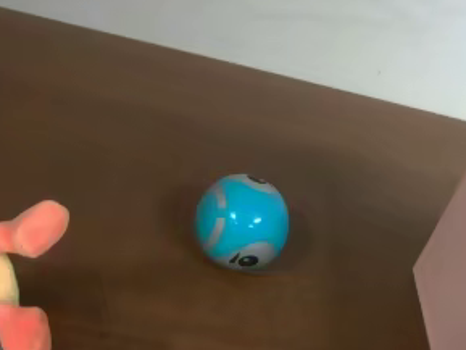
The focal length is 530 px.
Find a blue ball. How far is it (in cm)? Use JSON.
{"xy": [242, 208], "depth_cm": 31.2}
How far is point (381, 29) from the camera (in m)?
0.592
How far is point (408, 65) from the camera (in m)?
0.611
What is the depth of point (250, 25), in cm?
59.6
